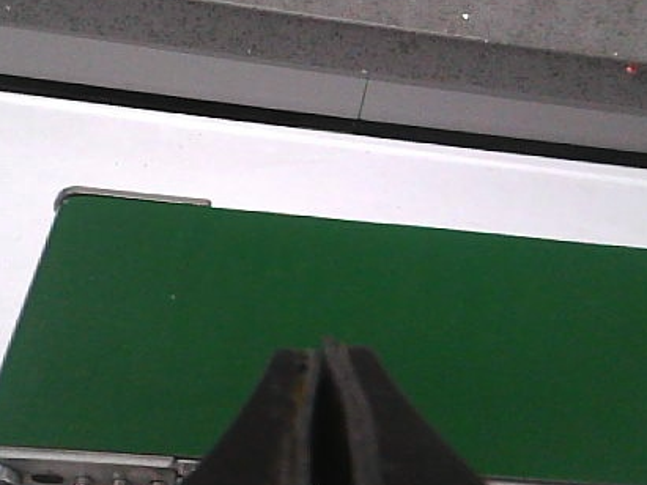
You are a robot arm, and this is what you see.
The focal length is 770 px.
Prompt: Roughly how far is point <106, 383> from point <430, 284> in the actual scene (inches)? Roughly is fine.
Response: 7in.

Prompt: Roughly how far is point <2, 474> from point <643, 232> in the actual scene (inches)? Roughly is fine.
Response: 18in.

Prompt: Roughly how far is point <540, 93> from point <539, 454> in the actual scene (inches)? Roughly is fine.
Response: 13in.

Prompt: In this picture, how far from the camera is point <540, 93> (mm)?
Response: 586mm.

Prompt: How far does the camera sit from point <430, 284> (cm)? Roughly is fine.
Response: 40cm.

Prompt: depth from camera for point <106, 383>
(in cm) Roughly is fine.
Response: 33cm.

